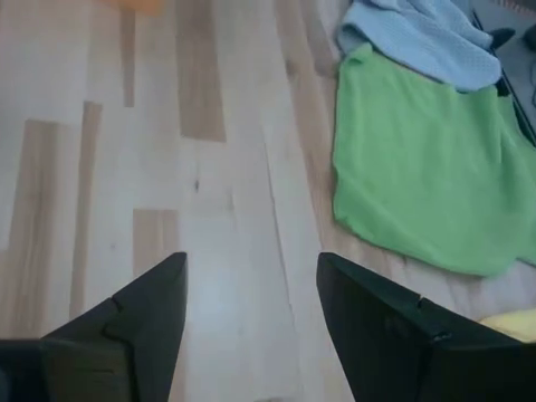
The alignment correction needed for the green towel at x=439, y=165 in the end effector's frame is 26 cm right and 6 cm down.
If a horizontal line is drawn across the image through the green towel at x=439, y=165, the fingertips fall below it.
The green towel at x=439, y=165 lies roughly 44 cm from the fingertips.
